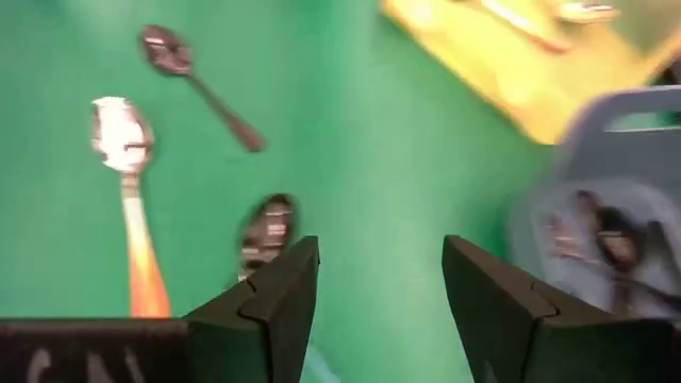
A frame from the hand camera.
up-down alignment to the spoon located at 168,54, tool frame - 2.6 in up
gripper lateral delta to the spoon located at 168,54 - 7.1 in to the left
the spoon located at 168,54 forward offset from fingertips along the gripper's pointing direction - 10.3 in
